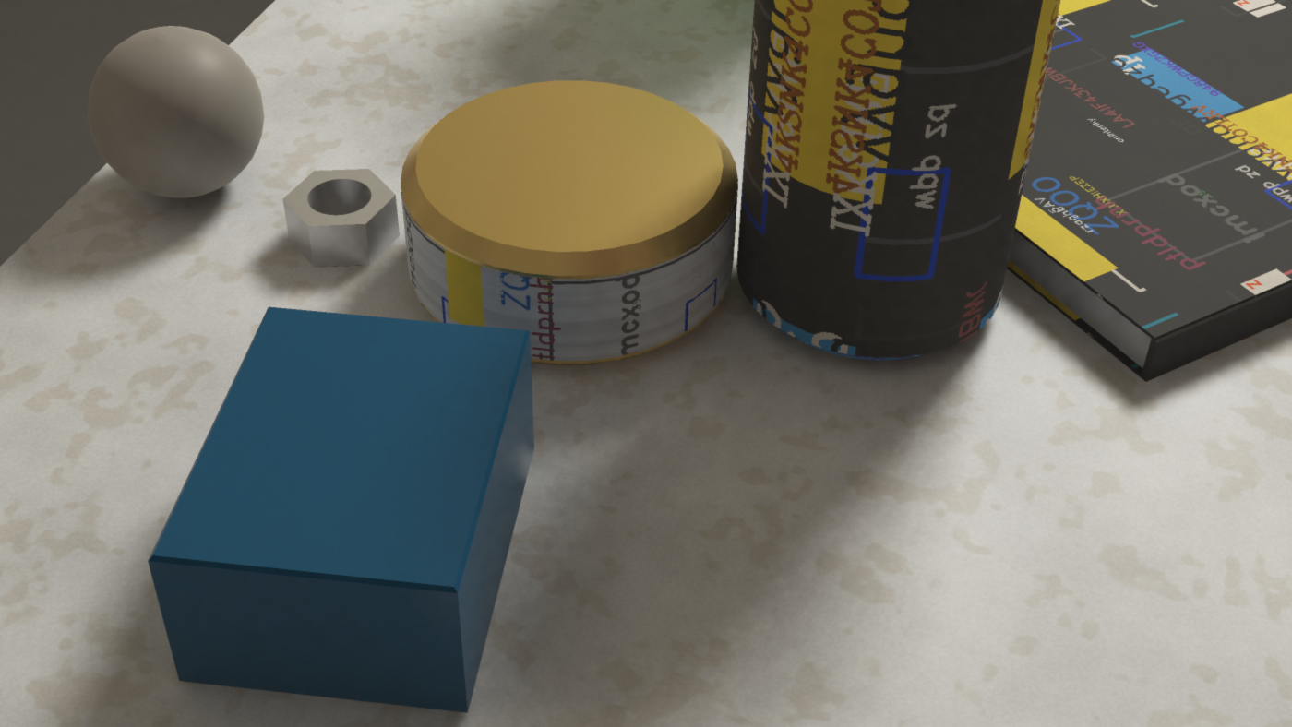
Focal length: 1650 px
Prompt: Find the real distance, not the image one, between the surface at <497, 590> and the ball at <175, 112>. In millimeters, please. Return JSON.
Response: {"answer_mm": 165}

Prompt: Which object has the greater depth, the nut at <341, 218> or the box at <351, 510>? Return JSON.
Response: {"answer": "nut"}

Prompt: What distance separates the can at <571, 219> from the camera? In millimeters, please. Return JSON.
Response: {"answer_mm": 396}

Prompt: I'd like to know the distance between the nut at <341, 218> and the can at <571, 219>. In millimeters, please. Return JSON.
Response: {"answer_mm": 71}

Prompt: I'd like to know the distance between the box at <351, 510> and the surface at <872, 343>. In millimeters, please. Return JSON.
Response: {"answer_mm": 143}

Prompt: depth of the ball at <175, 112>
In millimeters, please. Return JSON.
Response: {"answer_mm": 428}

